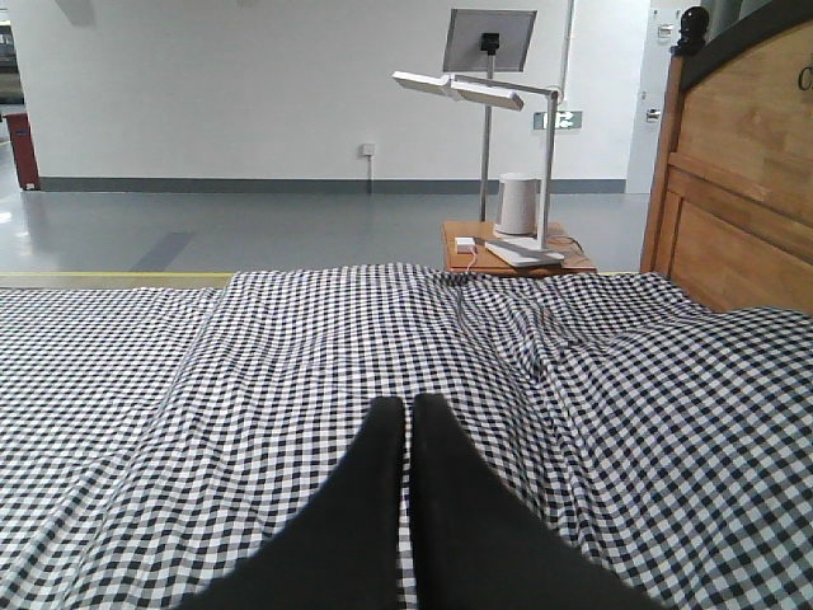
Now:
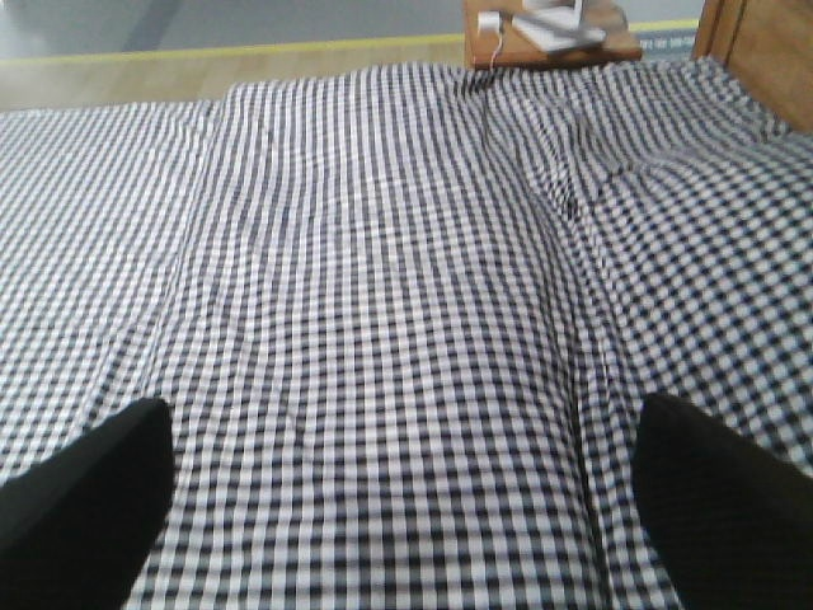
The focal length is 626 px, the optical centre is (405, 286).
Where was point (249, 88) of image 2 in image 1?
[251, 275]
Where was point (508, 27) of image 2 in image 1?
[481, 249]
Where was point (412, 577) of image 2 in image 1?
out of view
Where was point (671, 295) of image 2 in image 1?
[631, 432]
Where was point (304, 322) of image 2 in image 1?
[281, 444]
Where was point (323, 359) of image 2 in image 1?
[297, 474]
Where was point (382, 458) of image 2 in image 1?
hidden
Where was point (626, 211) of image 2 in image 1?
[586, 368]
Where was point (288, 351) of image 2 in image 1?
[263, 469]
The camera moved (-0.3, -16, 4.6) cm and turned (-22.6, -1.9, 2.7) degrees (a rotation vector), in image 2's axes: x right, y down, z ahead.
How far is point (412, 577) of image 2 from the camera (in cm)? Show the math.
Same point in image 1: out of view, so can't triangulate
Depth by eye ≈ 53.1 cm
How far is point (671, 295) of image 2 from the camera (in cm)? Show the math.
Same point in image 1: (631, 432)
Lens distortion: small
Corrected for the turn = (631, 432) rotated by (22.6, 1.9, -2.7) degrees = (653, 170)
Parallax in y = 170 - 295 = -125 px
Pixels from centre = 170 - 286 = -116 px
Depth = (focal length * move down - pixels from centre * move ahead) / parallax = (626 * (-16) - (-116) * 4.6) / (-125) = (-10016 - (-533.6)) / (-125) = -9482.4 / (-125) = 75.9 cm
